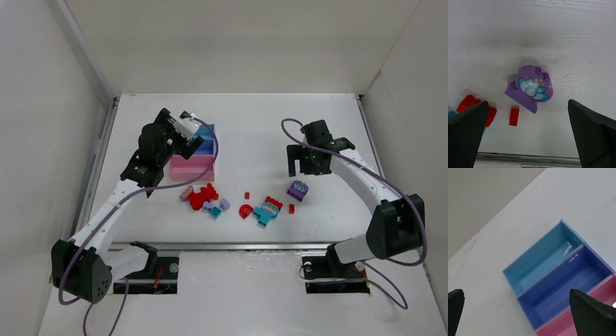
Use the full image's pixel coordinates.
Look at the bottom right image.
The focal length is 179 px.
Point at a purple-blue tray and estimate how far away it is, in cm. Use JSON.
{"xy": [566, 284], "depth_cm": 37.9}
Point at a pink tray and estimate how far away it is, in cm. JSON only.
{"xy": [567, 333], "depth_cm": 34.7}
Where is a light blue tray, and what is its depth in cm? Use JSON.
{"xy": [543, 255], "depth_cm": 41.1}
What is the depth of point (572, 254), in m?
0.322
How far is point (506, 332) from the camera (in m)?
0.419
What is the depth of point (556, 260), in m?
0.409
